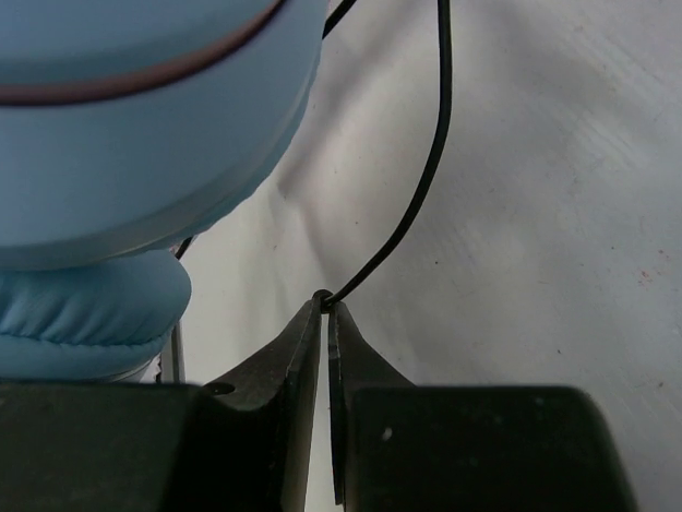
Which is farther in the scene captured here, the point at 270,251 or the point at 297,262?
the point at 270,251

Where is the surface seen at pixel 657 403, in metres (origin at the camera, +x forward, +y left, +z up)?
(0.100, -0.076, -0.035)

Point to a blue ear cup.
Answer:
(136, 116)

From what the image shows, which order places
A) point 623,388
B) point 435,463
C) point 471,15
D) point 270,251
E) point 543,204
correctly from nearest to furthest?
point 435,463, point 623,388, point 543,204, point 471,15, point 270,251

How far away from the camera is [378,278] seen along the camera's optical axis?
18.3 centimetres

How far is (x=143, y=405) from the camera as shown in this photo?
33 millimetres

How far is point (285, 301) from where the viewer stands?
9.23 inches

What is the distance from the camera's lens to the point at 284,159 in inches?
10.67

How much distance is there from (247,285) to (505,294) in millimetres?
177

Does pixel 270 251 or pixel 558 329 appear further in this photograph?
pixel 270 251

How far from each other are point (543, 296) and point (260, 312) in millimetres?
168

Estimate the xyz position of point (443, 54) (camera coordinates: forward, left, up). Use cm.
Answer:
(18.2, -4.4, 8.6)

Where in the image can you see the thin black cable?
[415, 203]

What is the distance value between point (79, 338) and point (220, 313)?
218 mm

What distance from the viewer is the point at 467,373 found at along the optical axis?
0.140 meters

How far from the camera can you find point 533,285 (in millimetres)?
130

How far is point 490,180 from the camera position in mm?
150

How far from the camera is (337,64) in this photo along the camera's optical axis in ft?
0.808

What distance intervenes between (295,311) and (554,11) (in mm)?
169
